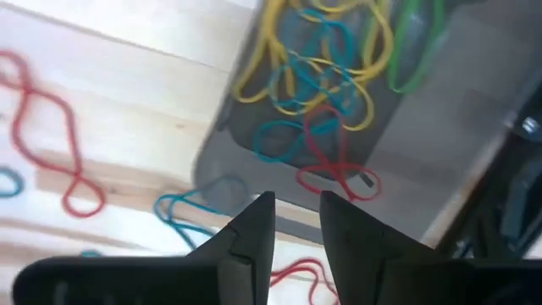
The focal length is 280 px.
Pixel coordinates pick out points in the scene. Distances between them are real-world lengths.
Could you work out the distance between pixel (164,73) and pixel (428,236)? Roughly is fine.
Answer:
They're about 28 centimeters apart.
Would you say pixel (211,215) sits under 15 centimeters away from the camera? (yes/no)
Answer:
No.
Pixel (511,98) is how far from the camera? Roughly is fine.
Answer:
22 centimeters.
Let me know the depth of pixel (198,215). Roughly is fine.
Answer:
24 centimeters.
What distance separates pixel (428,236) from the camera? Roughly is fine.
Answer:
It's roughly 27 centimeters from the lens.
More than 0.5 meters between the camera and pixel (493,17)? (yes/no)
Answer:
No.
